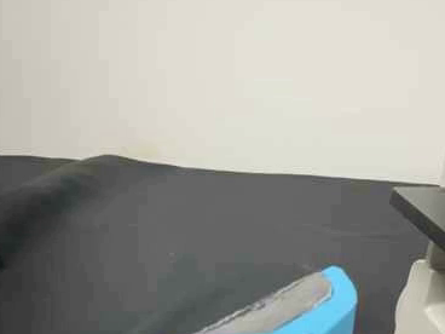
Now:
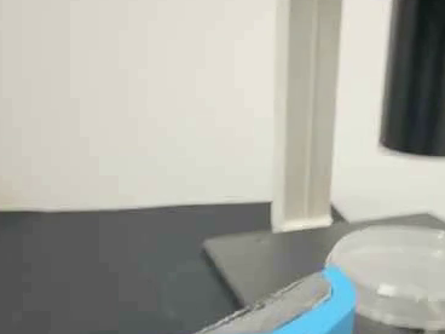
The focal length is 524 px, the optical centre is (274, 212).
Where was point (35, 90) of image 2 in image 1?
[188, 55]
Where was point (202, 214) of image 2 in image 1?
[323, 185]
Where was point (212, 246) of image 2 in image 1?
[401, 192]
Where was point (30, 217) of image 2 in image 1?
[171, 170]
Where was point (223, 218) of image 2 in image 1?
[343, 191]
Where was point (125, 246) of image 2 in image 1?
[256, 204]
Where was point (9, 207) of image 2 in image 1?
[151, 160]
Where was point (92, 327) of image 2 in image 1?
[239, 267]
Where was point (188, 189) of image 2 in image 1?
[310, 161]
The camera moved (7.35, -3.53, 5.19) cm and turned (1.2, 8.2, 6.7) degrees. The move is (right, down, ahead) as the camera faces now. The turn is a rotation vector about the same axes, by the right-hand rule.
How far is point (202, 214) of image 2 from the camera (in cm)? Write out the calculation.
Match in image 1: (323, 185)
Lens distortion: small
Without the rotation = (323, 185) rotated by (-1.2, -8.2, -6.7) degrees = (245, 195)
Parallax in x = 245 − 202 = 43 px
Pixels from centre = 245 − 274 = -29 px
Depth = (focal length × move right − pixels from centre × move ahead) ÷ parallax = (524 × 7.35 − (-29) × 5.19) ÷ 43 = (3851.4 − (-150.51)) ÷ 43 = 4001.91 ÷ 43 = 93.1 cm
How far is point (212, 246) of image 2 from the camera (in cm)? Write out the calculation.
Match in image 1: (401, 192)
Lens distortion: small
Without the rotation = (401, 192) rotated by (-1.2, -8.2, -6.7) degrees = (321, 193)
Parallax in x = 321 − 212 = 109 px
Pixels from centre = 321 − 274 = 47 px
Depth = (focal length × move right − pixels from centre × move ahead) ÷ parallax = (524 × 7.35 − 47 × 5.19) ÷ 109 = (3851.4 − 243.93) ÷ 109 = 3607.47 ÷ 109 = 33.1 cm
